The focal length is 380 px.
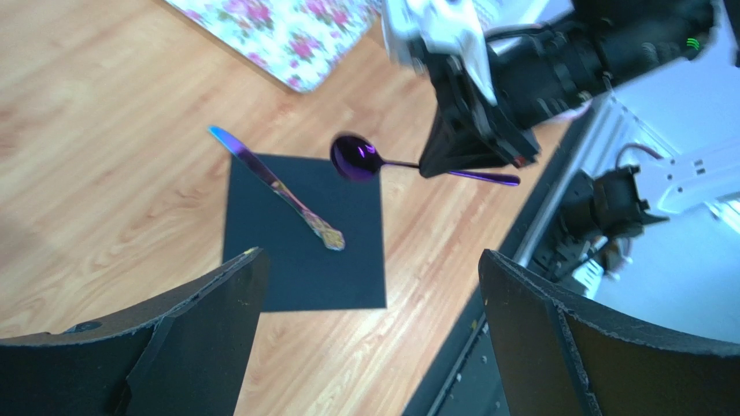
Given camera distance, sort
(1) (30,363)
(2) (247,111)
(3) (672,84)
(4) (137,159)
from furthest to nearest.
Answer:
(3) (672,84) > (2) (247,111) > (4) (137,159) > (1) (30,363)

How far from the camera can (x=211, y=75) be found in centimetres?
50.0

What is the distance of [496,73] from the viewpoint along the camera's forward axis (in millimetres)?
239

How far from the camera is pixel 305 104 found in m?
0.53

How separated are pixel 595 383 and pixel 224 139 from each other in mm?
487

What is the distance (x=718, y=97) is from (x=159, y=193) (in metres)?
0.88

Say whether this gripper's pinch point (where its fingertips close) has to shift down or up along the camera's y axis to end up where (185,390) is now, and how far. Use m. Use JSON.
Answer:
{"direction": "down", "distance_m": 0.022}

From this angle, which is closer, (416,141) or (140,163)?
(140,163)

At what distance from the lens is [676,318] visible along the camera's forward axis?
2.002 ft

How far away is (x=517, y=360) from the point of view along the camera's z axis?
0.11 metres

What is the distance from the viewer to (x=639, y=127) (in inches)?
28.61

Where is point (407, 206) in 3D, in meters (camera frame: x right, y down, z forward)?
(0.045, -0.007, 0.529)

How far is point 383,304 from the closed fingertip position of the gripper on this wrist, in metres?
0.34

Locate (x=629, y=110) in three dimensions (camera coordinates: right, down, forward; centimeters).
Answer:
(50.4, -20.1, 73.6)

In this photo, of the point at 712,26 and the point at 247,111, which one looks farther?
the point at 247,111

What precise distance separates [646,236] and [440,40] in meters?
0.64

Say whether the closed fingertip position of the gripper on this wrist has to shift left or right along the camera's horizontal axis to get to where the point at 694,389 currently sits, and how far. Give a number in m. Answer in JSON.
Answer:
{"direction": "right", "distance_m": 0.045}

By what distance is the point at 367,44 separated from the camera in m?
0.59

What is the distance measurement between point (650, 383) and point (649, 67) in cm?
22.0

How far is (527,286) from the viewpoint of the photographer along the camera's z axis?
104 millimetres

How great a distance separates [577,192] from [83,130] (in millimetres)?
704

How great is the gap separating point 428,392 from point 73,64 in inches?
23.34

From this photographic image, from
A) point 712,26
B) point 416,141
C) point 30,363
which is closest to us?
point 30,363

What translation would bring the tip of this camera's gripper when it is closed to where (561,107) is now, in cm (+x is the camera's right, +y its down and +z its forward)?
(11.8, -8.5, 8.6)

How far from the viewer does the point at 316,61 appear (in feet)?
1.81

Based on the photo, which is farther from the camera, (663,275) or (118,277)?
(663,275)

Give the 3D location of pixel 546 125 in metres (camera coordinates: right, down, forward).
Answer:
(0.301, -0.152, 0.658)
